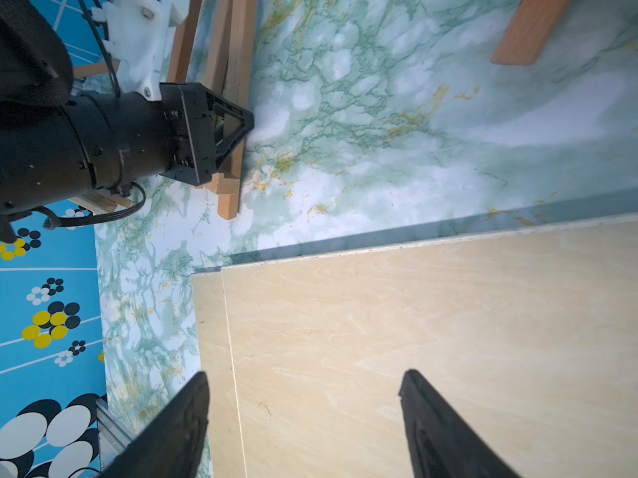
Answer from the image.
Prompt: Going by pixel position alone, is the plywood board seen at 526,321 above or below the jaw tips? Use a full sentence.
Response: In the picture, the plywood board seen at 526,321 is above the jaw tips.

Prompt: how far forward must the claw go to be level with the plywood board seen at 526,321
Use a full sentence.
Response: Along where the gripper points, the separation between its tips and the plywood board seen at 526,321 is 5.0 cm.

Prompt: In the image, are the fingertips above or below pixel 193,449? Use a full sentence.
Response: The fingertips appear above pixel 193,449 in the image.

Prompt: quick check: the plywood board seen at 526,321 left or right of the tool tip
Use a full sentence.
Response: In this image, the plywood board seen at 526,321 sits on the gripper's right.

